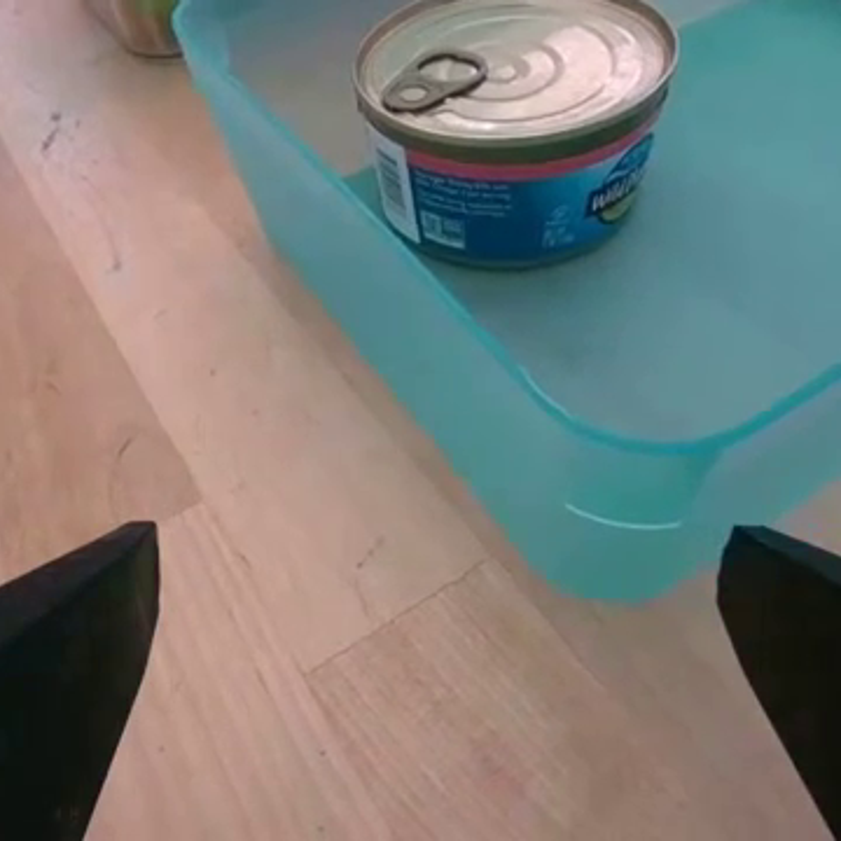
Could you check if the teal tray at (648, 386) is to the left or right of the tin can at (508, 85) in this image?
right
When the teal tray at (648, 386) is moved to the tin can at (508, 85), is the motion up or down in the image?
up
